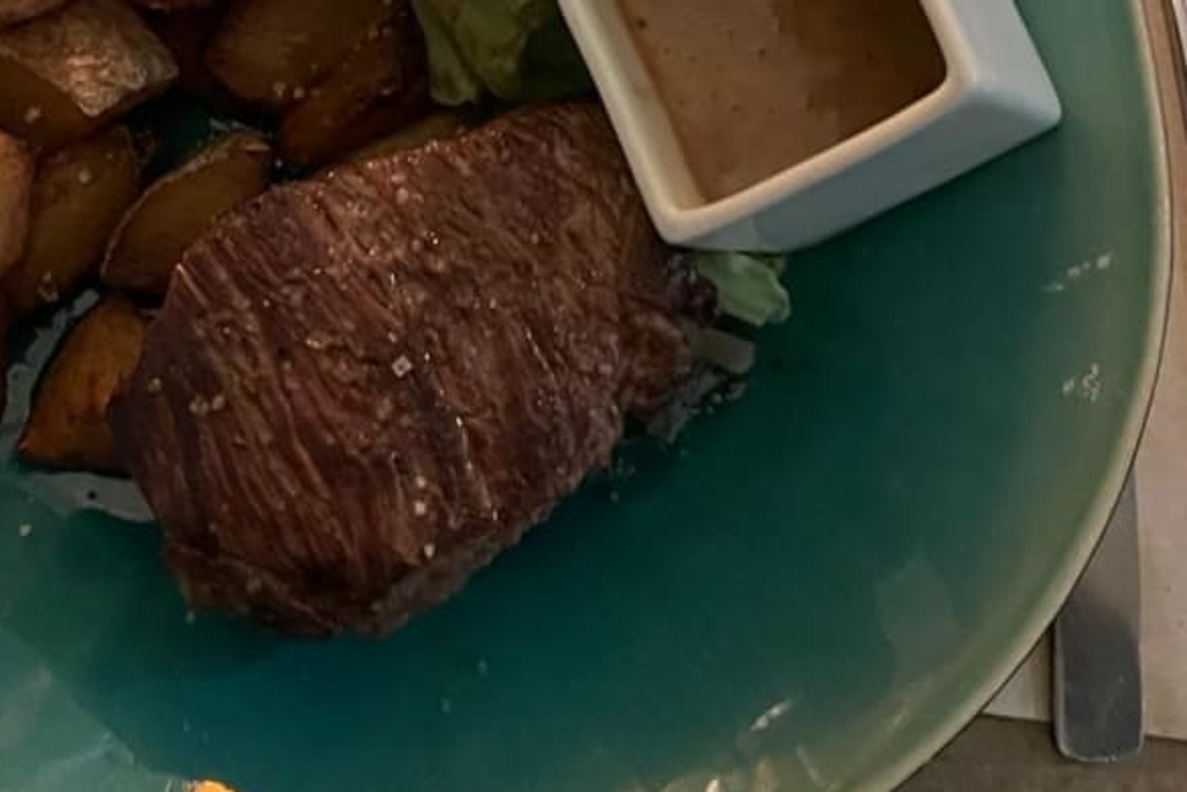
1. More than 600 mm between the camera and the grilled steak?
nope
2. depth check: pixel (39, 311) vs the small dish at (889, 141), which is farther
pixel (39, 311)
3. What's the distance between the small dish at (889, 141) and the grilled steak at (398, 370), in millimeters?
roughly 80 mm
